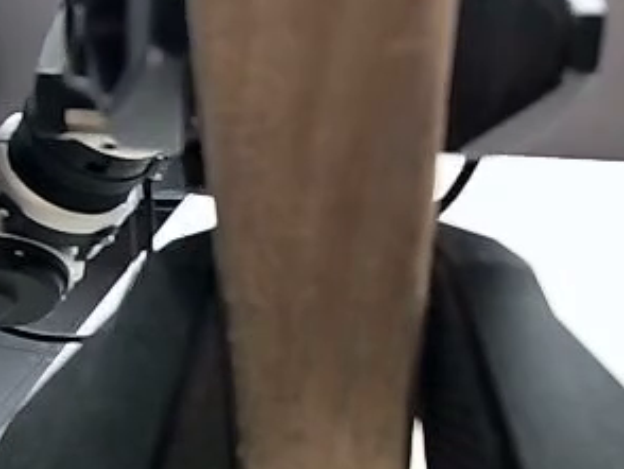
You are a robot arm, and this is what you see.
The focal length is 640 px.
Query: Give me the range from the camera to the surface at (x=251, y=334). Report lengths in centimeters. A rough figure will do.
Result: Approximately 7cm
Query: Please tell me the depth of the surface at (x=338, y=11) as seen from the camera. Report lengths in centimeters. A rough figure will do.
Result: Approximately 6cm
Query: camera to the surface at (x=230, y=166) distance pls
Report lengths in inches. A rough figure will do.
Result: Approximately 3in
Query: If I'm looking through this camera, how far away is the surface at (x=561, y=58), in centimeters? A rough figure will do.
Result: Approximately 7cm
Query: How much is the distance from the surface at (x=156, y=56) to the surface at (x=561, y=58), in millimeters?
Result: Approximately 45mm
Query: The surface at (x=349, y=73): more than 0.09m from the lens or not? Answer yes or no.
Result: No
